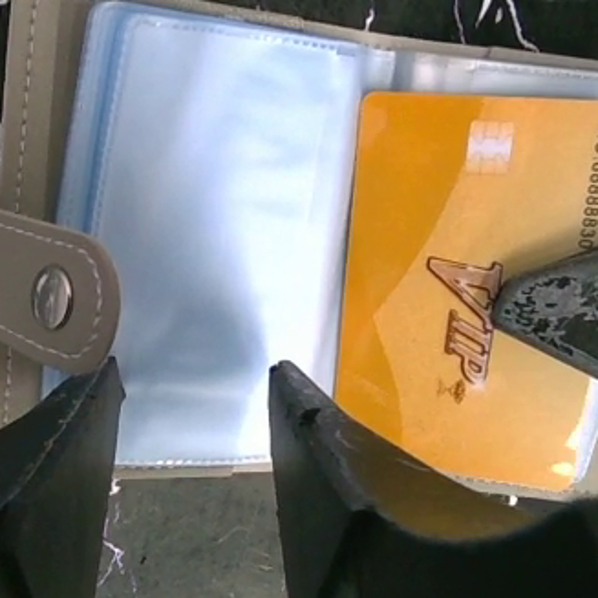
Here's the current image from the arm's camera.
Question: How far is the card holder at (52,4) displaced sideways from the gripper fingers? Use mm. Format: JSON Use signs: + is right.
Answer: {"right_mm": -26}

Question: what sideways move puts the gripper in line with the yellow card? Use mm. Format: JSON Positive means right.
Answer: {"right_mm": 60}

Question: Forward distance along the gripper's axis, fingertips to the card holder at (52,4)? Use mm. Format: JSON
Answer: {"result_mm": 44}

